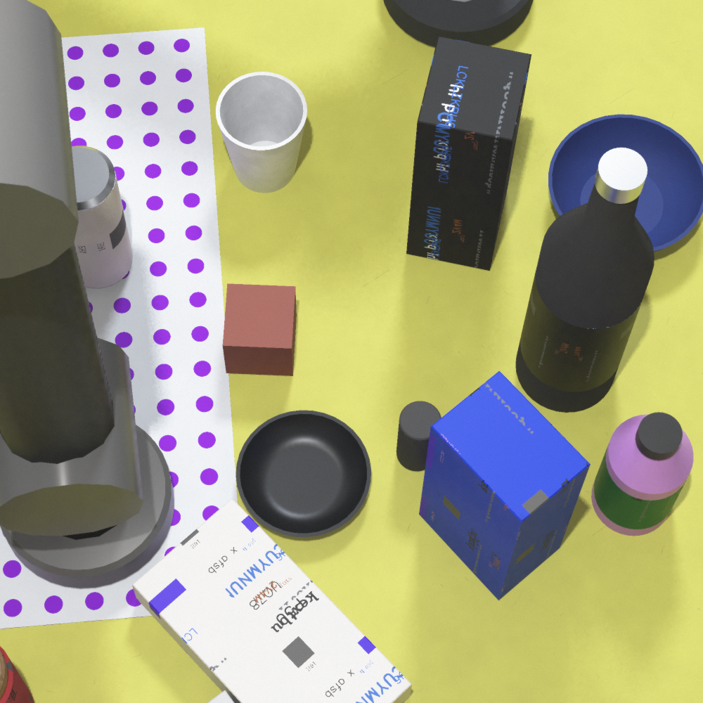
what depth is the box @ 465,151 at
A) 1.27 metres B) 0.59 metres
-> A)
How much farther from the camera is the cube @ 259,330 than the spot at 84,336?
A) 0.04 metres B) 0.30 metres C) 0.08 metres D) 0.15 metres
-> B)
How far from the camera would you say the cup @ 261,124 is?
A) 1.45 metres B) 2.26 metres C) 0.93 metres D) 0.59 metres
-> A)
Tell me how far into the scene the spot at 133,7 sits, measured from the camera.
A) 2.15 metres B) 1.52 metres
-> B)
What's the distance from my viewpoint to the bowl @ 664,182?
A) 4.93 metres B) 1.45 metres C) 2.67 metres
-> B)
